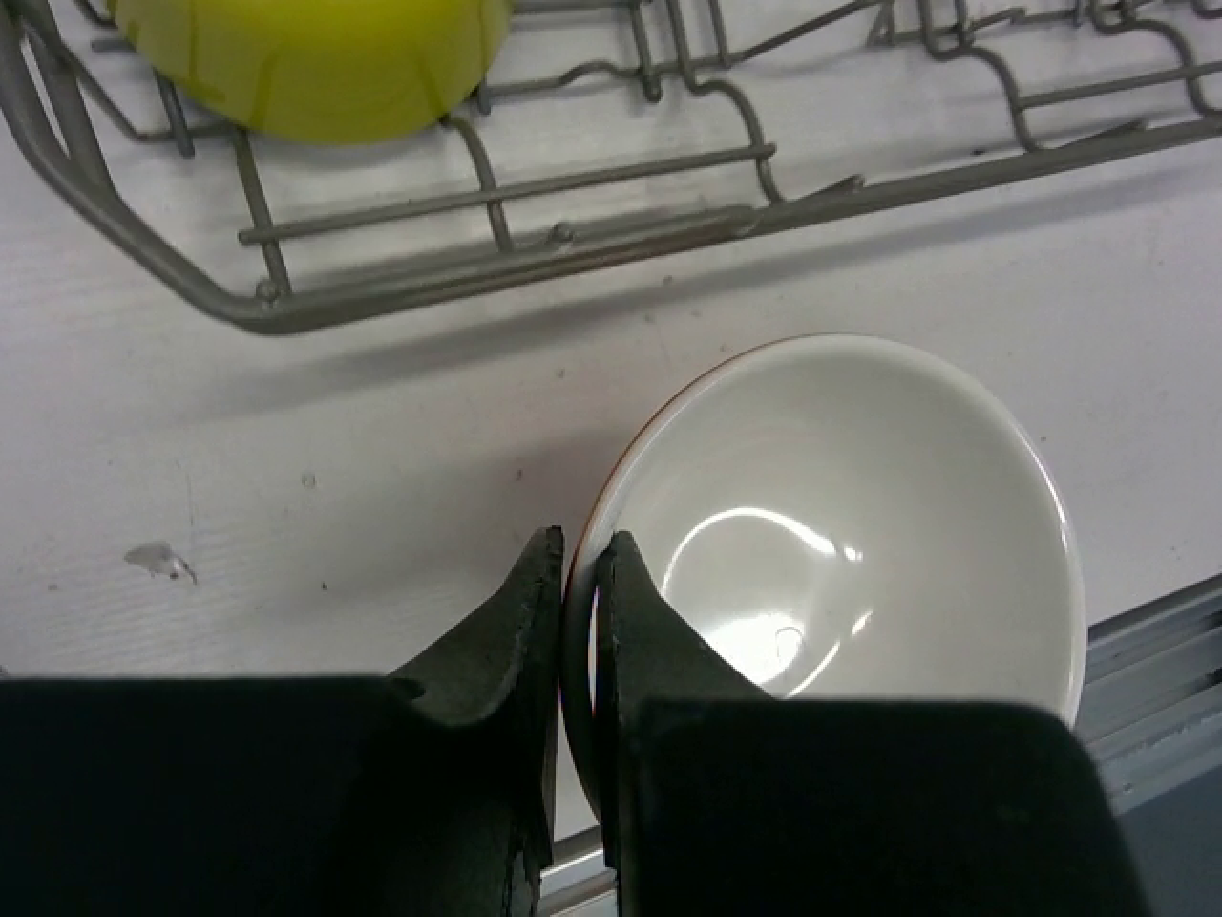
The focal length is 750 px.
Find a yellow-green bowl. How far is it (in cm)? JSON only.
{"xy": [319, 71], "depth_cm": 17.8}
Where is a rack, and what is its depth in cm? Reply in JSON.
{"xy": [600, 247], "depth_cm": 18.1}
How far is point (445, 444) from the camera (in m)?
0.239
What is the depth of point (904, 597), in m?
0.182
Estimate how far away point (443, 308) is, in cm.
23.4
